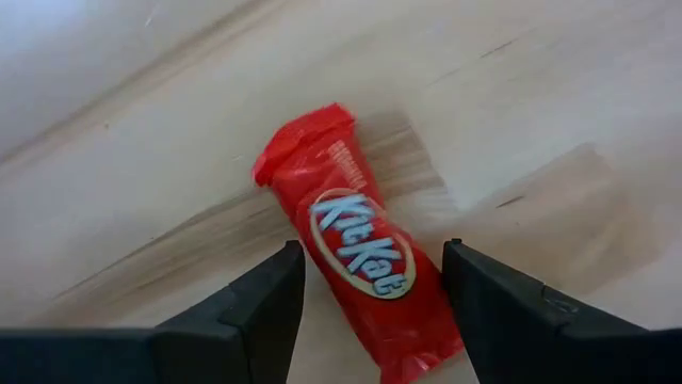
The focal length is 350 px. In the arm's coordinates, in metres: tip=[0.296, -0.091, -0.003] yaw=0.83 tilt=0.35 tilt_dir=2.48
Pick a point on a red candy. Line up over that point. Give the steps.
Red candy: at (382, 275)
Going straight down, the gripper lands at: (376, 255)
Offset right in the picture ≈ 0.001 m
Offset up in the picture ≈ -0.004 m
Picture right, in the arm's axes = (cos(yaw), sin(yaw)) = (cos(0.83), sin(0.83)) = (0.675, 0.738)
Picture up, in the arm's axes = (-sin(yaw), cos(yaw)) = (-0.738, 0.675)
Move = offset right · picture right + offset up · picture up = 0.001 · (0.675, 0.738) + (-0.004) · (-0.738, 0.675) = (0.004, -0.002) m
Target = tip + move = (0.296, -0.091) + (0.004, -0.002) = (0.300, -0.093) m
Length of the move = √(0.004² + (-0.002)²) = 0.004 m
Lined up to begin with (within 0.02 m)? 0.004 < 0.02, so yes
